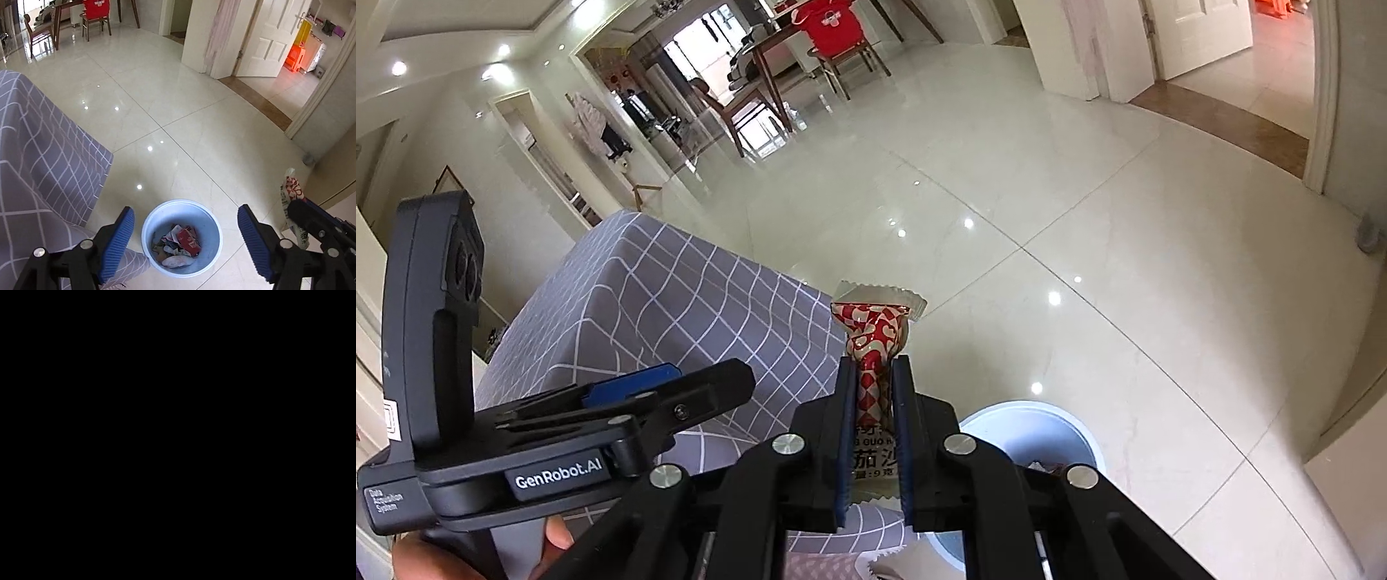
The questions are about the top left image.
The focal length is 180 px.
the surface at (249, 106) distance from viewpoint: 139.1 cm
the pale blue trash bin at (213, 230) distance from viewpoint: 52.8 cm
the open white door at (270, 27) distance from viewpoint: 128.8 cm
